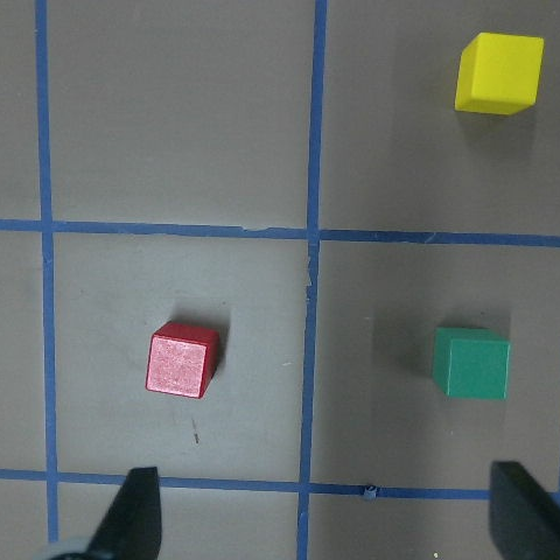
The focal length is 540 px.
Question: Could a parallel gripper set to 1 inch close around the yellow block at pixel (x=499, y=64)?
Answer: No

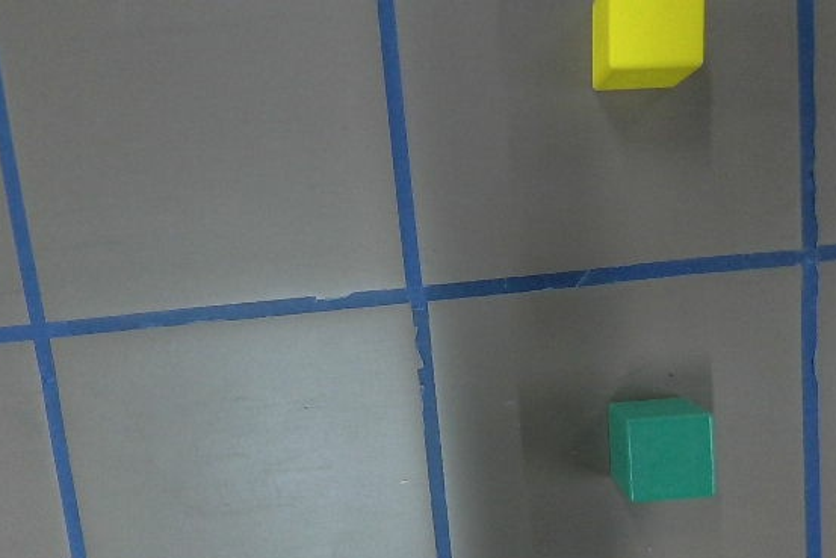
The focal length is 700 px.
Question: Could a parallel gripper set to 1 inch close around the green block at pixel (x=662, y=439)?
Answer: No

